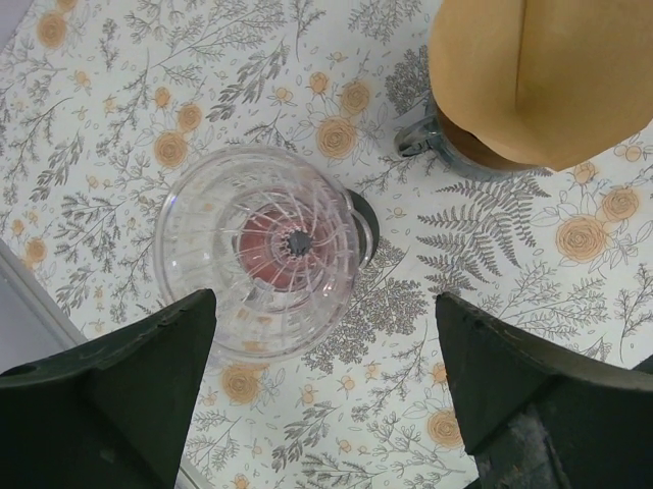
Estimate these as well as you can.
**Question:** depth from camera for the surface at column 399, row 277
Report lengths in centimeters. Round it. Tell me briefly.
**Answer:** 38 cm or so.

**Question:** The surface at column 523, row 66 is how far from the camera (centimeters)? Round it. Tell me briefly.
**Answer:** Roughly 24 cm from the viewpoint.

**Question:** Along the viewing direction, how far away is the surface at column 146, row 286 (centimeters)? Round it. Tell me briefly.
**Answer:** It's roughly 45 cm from the lens.

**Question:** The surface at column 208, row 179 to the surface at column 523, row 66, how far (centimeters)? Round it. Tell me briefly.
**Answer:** Around 20 cm, point to point.

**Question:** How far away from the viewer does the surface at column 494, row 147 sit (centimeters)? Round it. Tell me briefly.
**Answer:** Depth: 19 cm.

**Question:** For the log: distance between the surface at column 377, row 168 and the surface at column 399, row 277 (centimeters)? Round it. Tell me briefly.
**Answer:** Looks like 11 cm.

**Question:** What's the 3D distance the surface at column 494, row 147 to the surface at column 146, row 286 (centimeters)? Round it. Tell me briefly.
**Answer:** 40 cm or so.

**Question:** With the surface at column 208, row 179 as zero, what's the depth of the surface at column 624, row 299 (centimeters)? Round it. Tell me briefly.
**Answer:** About 14 cm further away.

